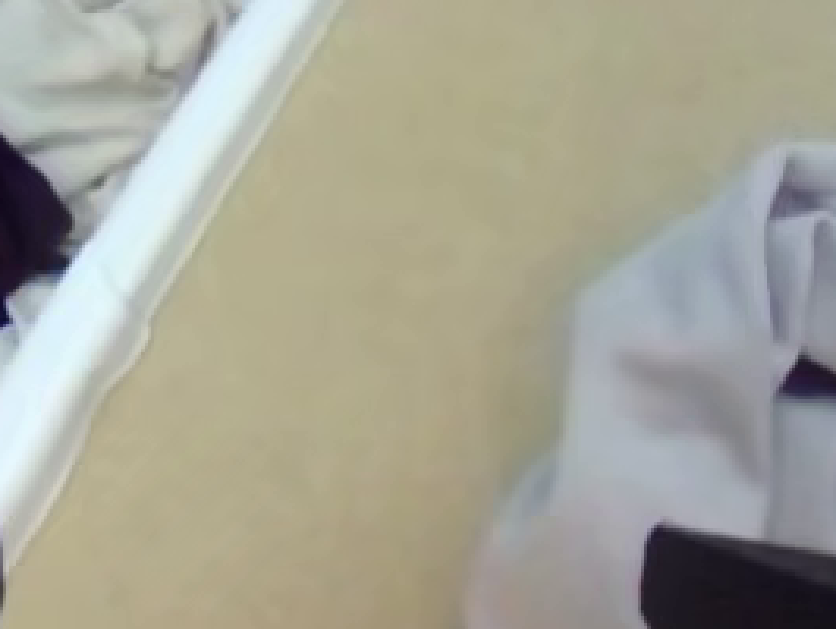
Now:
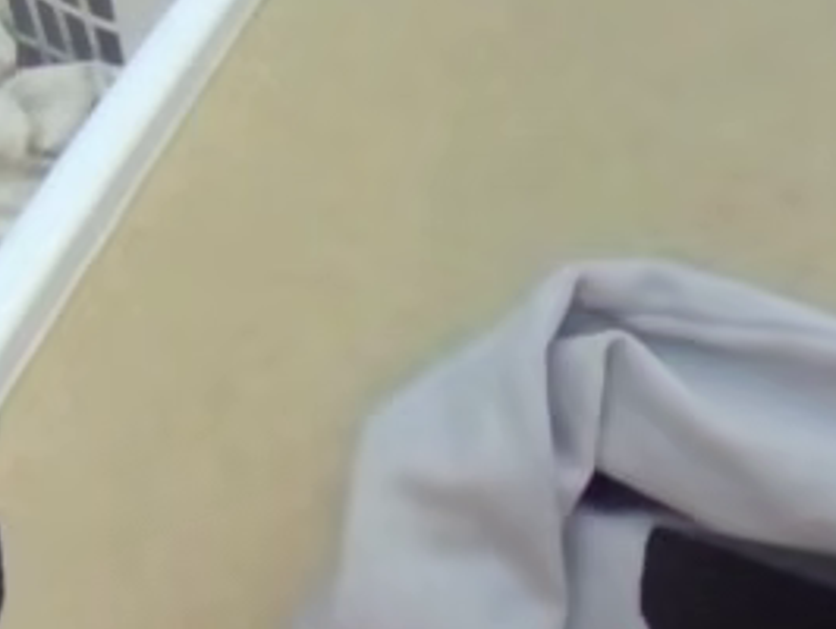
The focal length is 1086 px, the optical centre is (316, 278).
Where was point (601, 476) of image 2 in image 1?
[805, 358]
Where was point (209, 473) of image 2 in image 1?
[373, 377]
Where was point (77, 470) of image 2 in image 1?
[236, 376]
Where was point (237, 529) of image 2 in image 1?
[404, 433]
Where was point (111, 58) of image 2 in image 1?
out of view
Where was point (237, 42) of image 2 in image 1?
out of view
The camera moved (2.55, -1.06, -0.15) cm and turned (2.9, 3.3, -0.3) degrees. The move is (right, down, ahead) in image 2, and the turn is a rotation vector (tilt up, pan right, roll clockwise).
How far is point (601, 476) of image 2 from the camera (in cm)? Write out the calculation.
Match in image 1: (805, 358)
Lens distortion: too large to triangulate
Estimated depth: about 18.8 cm
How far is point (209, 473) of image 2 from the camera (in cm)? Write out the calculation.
Match in image 1: (373, 377)
Lens distortion: small
Corrected for the turn = (373, 377) rotated by (-2.9, -3.3, 0.3) degrees = (310, 433)
Parallax in x = 310 - 209 = 101 px
Pixels from centre = 310 - 316 = -6 px
Depth = (focal length * move right - pixels from centre * move ahead) / parallax = (1086 * 2.55 - (-6) * (-0.15)) / 101 = (2769.3 - 0.9) / 101 = 2768.4 / 101 = 27.4 cm
